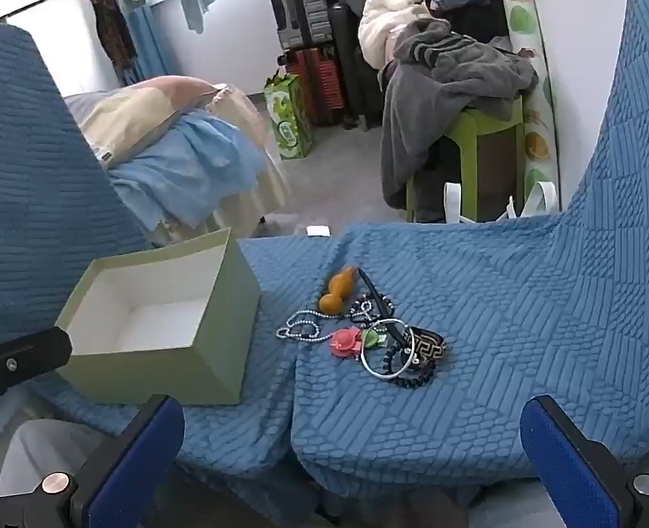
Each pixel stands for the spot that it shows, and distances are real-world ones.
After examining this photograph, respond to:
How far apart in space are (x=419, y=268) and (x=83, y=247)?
51.0cm

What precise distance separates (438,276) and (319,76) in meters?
1.540

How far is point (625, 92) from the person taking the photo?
332 mm

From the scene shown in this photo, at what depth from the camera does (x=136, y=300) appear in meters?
0.573

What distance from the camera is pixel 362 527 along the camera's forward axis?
63.0 cm

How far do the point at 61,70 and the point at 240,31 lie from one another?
1161mm

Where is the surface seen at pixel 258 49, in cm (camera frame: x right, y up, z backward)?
(-43.2, 135.1, -224.8)

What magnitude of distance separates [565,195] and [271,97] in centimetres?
121.0

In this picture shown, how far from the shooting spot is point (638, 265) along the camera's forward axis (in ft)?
1.087

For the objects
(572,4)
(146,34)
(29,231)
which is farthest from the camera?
(146,34)

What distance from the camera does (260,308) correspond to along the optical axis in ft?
1.716

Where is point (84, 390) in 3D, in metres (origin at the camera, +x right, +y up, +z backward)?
(-0.314, -0.159, -0.434)

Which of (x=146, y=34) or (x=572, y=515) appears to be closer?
(x=572, y=515)

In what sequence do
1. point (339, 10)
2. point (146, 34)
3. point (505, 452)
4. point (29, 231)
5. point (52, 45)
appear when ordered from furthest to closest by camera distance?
point (146, 34)
point (52, 45)
point (339, 10)
point (29, 231)
point (505, 452)

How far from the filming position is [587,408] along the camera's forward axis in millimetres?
324

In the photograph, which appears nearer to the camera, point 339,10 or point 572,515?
point 572,515

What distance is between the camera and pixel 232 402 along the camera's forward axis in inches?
16.24

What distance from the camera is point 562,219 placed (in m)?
0.491

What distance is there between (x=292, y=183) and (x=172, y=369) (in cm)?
129.8

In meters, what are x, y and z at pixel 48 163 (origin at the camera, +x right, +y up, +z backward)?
(-0.423, 0.157, -0.492)

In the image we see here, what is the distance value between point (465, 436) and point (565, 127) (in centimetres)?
80.2

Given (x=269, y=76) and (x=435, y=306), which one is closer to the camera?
(x=435, y=306)

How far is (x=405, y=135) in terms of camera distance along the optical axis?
90.4cm
